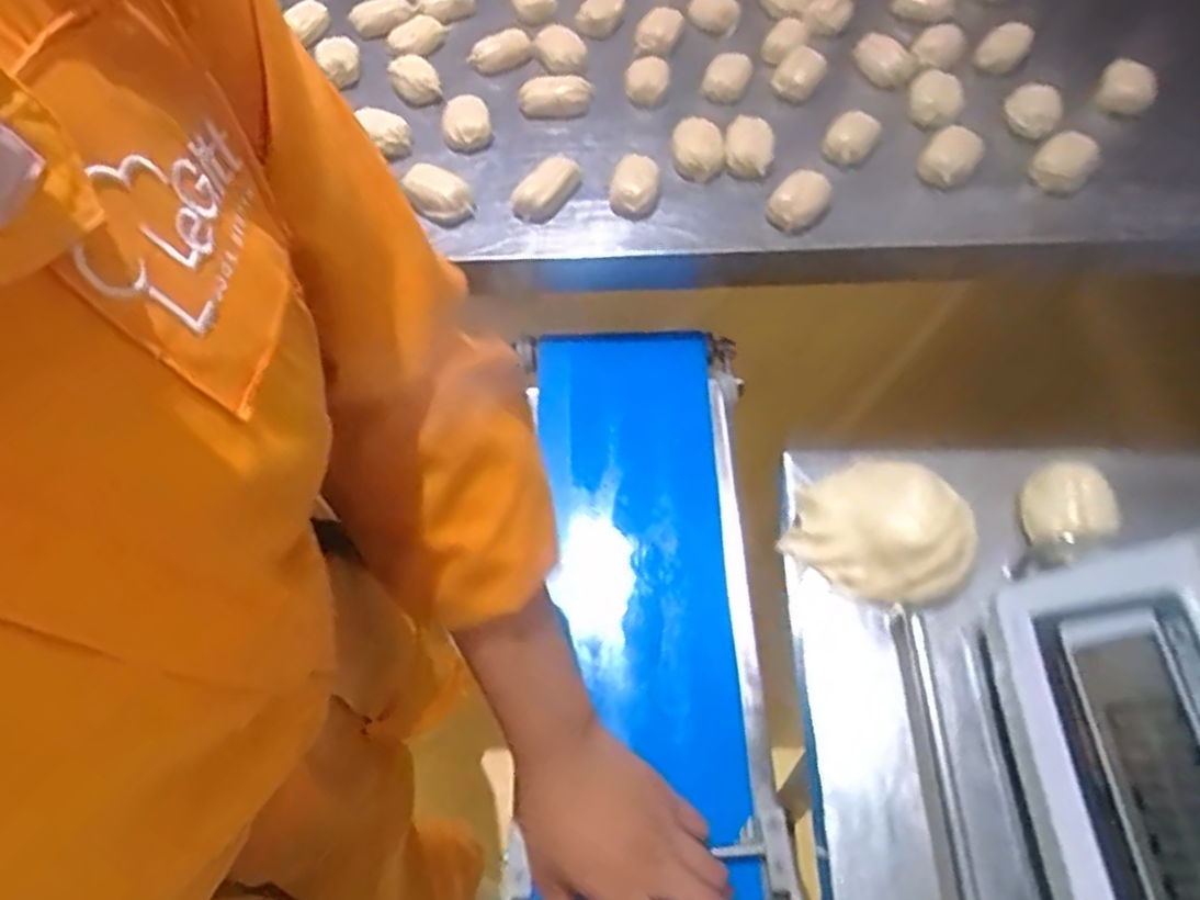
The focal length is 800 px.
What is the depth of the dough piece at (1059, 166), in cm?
68.9
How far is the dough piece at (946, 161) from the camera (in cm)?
70.9
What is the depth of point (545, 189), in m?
0.689
